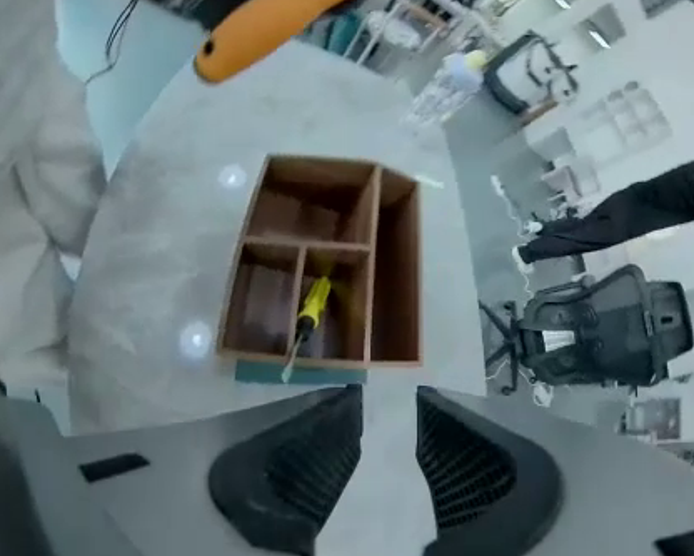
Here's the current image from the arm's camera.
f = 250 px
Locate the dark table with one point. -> No dark table in this image
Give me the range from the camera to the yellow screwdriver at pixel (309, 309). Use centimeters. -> Approx. 24.2 cm
